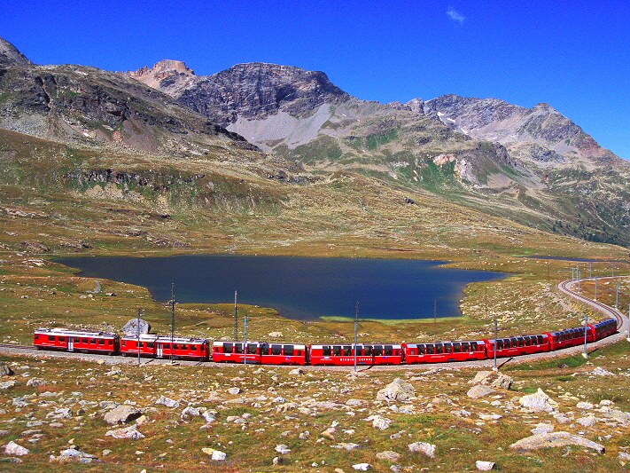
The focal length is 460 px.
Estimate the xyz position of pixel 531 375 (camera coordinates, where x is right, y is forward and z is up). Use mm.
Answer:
(24682, 52585, -15917)

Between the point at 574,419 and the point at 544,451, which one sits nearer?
the point at 544,451

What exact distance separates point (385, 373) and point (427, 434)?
27428 mm

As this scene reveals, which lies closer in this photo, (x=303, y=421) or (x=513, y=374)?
(x=303, y=421)

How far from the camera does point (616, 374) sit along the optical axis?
48.0 meters

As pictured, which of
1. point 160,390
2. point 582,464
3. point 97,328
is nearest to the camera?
point 582,464

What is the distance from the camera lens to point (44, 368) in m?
47.7

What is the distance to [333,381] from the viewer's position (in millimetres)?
48442

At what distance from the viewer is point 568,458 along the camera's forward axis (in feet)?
77.1

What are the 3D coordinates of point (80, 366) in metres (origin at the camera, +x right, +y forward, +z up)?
(-25.77, 51.03, -14.34)

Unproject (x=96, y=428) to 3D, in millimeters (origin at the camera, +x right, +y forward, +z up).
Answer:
(-13407, 28469, -11751)

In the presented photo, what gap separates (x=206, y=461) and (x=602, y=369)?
45.4m

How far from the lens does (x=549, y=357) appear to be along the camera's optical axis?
204 feet

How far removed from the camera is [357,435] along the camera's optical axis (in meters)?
28.1

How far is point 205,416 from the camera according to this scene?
31.6 m

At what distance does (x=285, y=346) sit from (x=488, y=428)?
106 feet

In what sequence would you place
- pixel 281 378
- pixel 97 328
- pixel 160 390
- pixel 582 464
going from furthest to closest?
1. pixel 97 328
2. pixel 281 378
3. pixel 160 390
4. pixel 582 464

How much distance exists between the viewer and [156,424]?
29.5 m

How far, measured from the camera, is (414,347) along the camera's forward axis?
6056cm

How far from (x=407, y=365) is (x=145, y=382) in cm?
3270

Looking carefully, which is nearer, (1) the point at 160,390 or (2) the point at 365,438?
(2) the point at 365,438

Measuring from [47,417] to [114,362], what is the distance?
26387 millimetres

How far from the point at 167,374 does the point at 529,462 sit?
122ft
